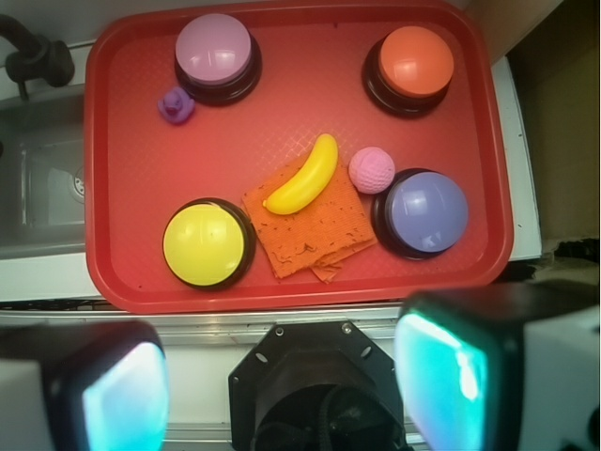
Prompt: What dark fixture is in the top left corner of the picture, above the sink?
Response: A faucet.

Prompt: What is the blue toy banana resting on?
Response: The banana is yellow; an orange cloth.

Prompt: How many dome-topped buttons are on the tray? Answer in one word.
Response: Four

Prompt: What's the distance from my viewpoint to the purple button @ [428, 213]? Answer in inches.
Response: The distance from the camera to the purple button @ [428, 213] comes out to 10.6 inches.

Prompt: Tell me how far it is between the point @ [174, 105] and the yellow button @ [208, 242]. Answer in inches.
Response: Going straight from the point @ [174, 105] to the yellow button @ [208, 242] covers 5.4 inches.

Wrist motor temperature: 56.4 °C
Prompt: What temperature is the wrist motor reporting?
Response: The wrist motor is reporting 56.4 °C.

